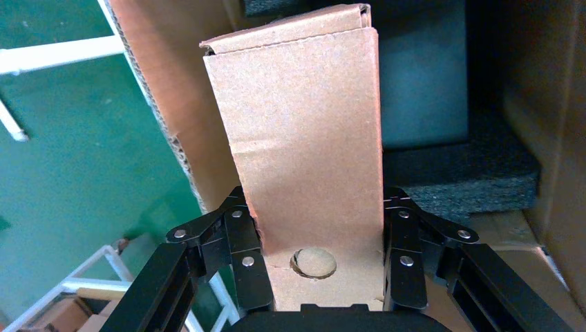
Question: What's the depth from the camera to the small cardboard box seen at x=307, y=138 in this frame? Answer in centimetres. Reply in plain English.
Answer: Maybe 11.0 centimetres.

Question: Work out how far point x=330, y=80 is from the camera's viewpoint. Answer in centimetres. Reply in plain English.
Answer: That's 9.9 centimetres.

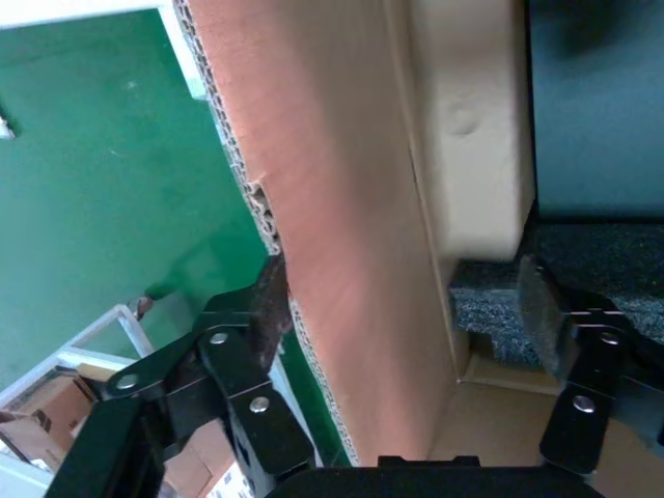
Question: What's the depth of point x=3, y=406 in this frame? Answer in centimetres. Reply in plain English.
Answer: Maybe 141.4 centimetres.

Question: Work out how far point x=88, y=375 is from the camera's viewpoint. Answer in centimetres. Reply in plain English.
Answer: That's 143.8 centimetres.

